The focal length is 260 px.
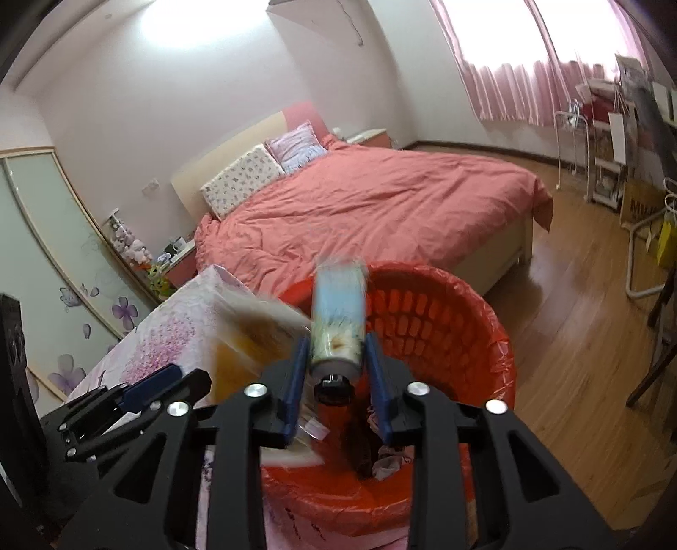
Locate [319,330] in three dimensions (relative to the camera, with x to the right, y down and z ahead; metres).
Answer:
(-0.008, 0.024, 0.112)

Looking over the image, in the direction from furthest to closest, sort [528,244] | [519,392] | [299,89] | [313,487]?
1. [299,89]
2. [528,244]
3. [519,392]
4. [313,487]

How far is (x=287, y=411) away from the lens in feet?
0.229

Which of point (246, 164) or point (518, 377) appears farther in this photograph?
point (246, 164)

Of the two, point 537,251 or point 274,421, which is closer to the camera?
point 274,421

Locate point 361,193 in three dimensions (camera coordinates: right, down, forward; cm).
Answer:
(10.8, -39.0, 118.1)

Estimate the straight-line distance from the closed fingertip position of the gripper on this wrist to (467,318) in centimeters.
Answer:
16.6

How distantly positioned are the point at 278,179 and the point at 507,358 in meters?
2.148

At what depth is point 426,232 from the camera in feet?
2.389

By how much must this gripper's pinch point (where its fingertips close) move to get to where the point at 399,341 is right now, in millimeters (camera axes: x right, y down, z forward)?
(91, 61, 248)

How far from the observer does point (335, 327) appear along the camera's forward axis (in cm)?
11.2

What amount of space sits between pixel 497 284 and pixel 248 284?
106.0 cm

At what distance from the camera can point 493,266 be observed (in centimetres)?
91.6

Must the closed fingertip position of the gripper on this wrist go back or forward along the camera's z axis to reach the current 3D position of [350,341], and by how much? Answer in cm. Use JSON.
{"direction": "back", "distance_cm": 2.1}

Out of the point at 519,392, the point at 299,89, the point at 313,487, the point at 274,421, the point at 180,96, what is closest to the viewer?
the point at 274,421

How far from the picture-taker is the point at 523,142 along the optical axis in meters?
1.631

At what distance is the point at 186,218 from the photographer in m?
2.099

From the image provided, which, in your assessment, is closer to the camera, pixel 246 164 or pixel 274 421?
pixel 274 421

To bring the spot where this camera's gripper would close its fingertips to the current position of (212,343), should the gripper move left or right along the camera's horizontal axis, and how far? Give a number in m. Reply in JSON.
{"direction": "left", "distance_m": 0.173}

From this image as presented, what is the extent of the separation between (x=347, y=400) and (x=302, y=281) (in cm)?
23.2

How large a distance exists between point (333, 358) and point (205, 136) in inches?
98.40

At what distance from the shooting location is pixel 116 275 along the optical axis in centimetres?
173.2

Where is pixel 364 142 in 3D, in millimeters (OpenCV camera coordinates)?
(238, -1220, 2155)

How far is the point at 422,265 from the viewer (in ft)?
0.917

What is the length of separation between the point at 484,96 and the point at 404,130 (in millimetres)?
1215

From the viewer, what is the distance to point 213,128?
188.2 cm

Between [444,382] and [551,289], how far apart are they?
3.062ft
